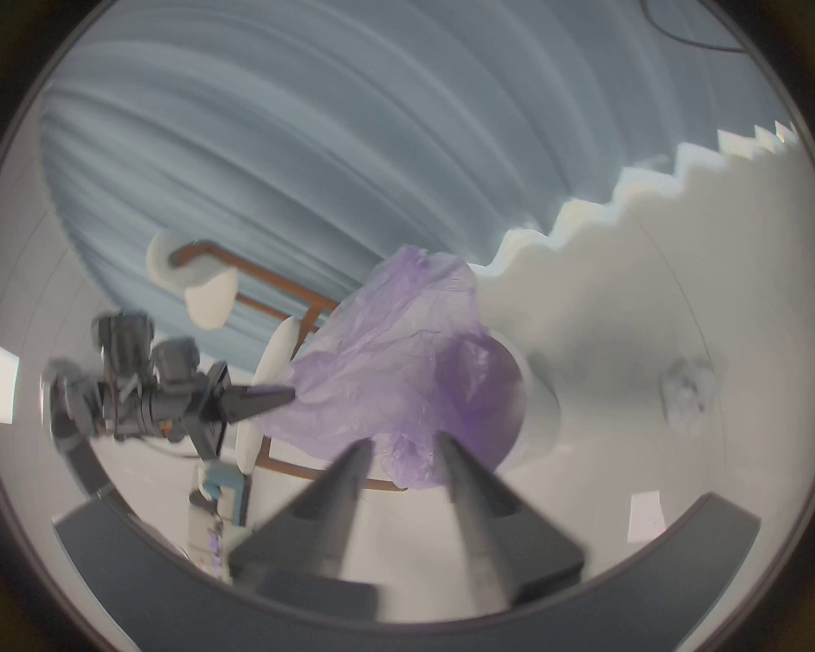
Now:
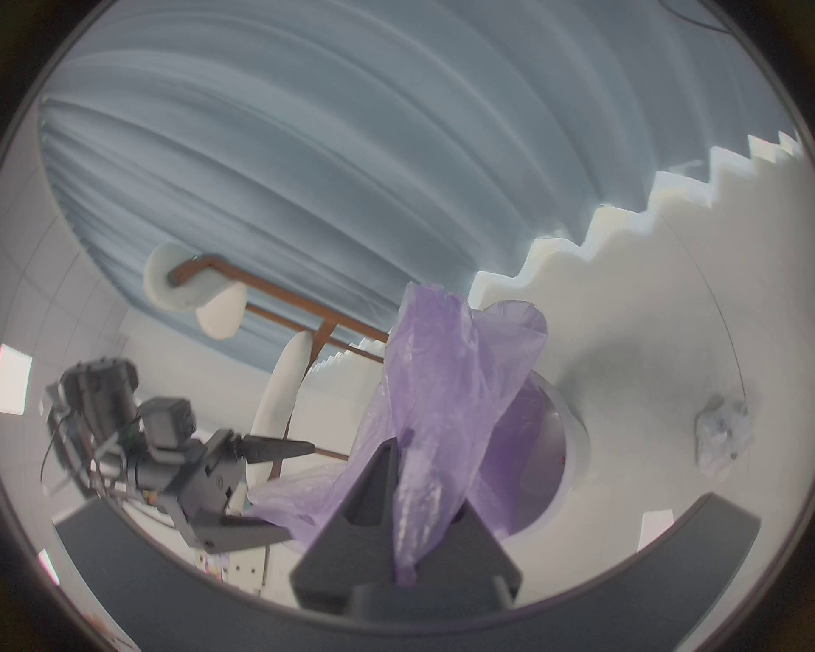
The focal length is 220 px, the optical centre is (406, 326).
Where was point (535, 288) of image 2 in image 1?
[509, 277]
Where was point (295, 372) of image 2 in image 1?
[284, 350]
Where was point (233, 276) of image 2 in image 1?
[229, 261]
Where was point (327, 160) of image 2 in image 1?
[318, 157]
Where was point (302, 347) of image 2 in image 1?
[291, 328]
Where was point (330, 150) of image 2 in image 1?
[321, 148]
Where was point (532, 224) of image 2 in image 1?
[505, 217]
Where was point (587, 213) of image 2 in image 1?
[555, 206]
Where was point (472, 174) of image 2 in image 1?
[449, 172]
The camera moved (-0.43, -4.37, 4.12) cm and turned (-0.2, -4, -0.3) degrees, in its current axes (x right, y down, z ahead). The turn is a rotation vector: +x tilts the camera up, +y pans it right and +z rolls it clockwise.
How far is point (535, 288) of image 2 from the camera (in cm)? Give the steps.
Same point in image 1: (509, 277)
Lens distortion: too large to triangulate
Depth by eye ≈ 52.0 cm
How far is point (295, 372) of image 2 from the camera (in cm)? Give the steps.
Same point in image 1: (284, 350)
Lens distortion: too large to triangulate
Depth by eye ≈ 38.9 cm
